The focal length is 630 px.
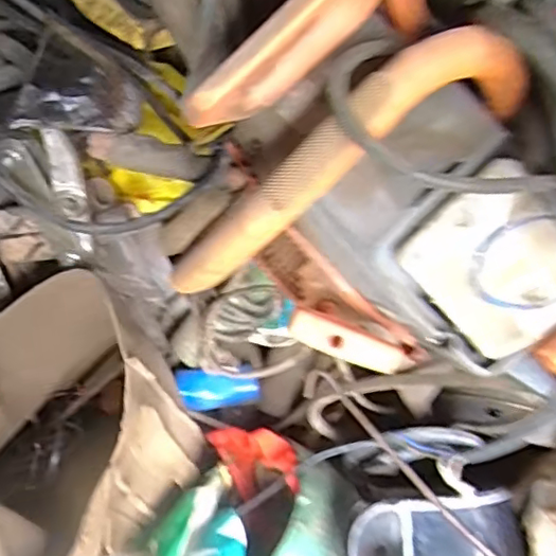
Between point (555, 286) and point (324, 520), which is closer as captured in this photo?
point (555, 286)

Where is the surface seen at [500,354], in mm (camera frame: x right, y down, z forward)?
(139, 48, 392)

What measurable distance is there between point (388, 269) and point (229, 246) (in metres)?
0.10

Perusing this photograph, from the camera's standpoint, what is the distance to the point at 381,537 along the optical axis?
605 mm

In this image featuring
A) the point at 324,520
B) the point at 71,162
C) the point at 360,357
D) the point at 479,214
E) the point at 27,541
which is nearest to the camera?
the point at 479,214

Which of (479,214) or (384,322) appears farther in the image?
(384,322)

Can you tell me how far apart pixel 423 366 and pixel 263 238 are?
1.145ft

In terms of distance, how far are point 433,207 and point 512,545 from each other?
0.40 meters

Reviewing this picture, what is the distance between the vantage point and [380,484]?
0.67m

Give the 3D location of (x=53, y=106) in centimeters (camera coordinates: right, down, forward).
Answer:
(-19.2, -14.6, 53.9)

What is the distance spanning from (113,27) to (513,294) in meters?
0.57

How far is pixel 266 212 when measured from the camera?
0.32m

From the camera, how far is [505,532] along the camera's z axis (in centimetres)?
59.4

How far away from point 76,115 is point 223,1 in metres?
0.17

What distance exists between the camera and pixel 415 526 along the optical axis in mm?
595

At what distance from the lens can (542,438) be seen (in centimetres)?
60.0

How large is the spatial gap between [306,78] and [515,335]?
19.9 cm

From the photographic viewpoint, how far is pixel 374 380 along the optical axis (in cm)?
64.0

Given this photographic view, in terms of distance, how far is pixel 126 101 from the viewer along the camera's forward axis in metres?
0.62

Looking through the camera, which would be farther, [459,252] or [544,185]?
[459,252]

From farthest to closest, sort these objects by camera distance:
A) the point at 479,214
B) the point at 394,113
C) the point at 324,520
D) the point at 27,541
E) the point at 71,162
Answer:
the point at 324,520 → the point at 71,162 → the point at 27,541 → the point at 479,214 → the point at 394,113

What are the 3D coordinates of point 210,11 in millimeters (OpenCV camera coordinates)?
(-50, -195, 463)

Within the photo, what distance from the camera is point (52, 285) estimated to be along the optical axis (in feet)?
1.91
